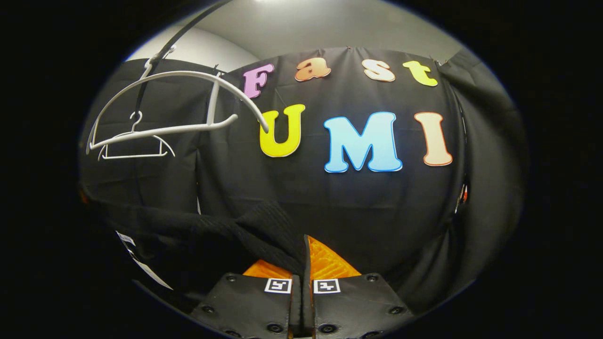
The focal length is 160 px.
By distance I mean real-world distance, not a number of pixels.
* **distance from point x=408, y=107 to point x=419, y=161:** 29.0 cm.
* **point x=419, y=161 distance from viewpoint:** 48.7 cm.
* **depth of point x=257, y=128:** 80.0 cm.
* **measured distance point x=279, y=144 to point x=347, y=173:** 37.0 cm.
